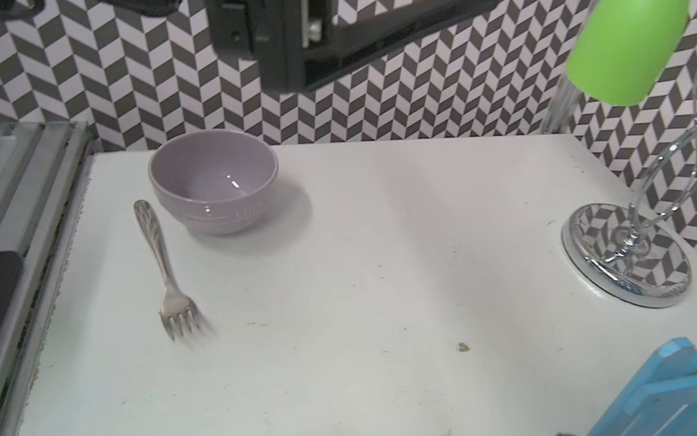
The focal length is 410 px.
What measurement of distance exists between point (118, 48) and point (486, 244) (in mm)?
479

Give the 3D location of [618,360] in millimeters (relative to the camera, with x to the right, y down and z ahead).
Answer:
(252, 124, 367)

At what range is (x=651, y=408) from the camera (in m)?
0.203

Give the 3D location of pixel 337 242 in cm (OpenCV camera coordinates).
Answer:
(-0.9, 2.5, 43.8)

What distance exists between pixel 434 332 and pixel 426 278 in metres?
0.060

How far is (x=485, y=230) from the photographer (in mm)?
475

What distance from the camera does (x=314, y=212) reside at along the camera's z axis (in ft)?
1.532

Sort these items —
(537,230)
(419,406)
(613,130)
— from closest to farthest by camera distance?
(419,406), (537,230), (613,130)

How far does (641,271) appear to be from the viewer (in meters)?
0.422

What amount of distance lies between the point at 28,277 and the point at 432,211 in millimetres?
394

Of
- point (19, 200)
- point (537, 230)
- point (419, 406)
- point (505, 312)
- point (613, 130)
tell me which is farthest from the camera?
point (613, 130)

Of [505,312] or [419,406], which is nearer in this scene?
[419,406]

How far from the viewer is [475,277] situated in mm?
421

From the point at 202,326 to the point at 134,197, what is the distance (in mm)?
182

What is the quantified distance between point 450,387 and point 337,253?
0.535 ft

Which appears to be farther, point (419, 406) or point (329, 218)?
point (329, 218)

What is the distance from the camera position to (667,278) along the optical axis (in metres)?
0.421

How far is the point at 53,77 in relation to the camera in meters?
0.507

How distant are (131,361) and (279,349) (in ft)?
0.360

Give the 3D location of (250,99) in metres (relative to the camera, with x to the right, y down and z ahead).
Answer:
(-0.132, -0.152, 0.579)

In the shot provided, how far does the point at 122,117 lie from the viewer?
21.72 inches

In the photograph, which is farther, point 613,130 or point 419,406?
point 613,130

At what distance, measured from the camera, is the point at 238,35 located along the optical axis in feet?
0.469
